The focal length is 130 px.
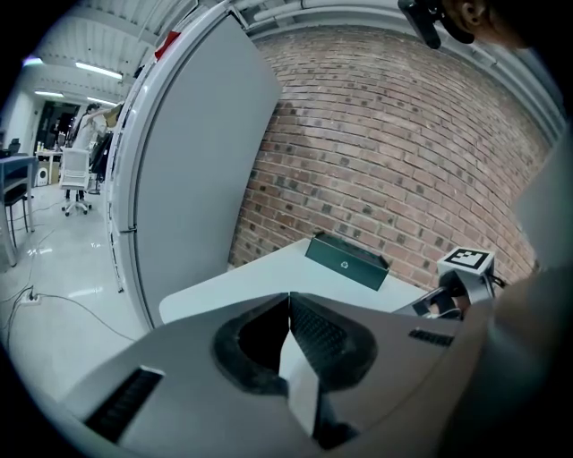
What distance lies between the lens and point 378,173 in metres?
0.505

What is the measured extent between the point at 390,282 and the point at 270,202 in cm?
66.7

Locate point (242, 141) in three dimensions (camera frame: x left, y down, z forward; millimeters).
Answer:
(199, -394, 530)

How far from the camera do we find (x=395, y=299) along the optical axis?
12.34 inches

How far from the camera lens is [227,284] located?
0.199 m

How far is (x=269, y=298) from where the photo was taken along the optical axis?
3.71 inches

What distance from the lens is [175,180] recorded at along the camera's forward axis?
35.5 cm

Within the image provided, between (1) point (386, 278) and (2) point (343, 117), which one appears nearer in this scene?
(1) point (386, 278)

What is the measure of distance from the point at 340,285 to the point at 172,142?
62.8 centimetres

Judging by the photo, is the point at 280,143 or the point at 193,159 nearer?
the point at 193,159

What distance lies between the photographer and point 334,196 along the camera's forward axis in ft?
1.938

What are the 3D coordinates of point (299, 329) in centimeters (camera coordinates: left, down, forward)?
(-1.0, 7.7, 8.9)

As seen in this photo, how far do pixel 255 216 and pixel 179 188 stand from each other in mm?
429

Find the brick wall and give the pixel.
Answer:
(403, 134)

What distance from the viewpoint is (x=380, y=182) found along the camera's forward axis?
506mm

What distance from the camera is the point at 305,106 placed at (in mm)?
586

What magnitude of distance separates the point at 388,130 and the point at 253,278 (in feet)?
2.611

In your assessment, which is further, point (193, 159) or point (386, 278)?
point (386, 278)
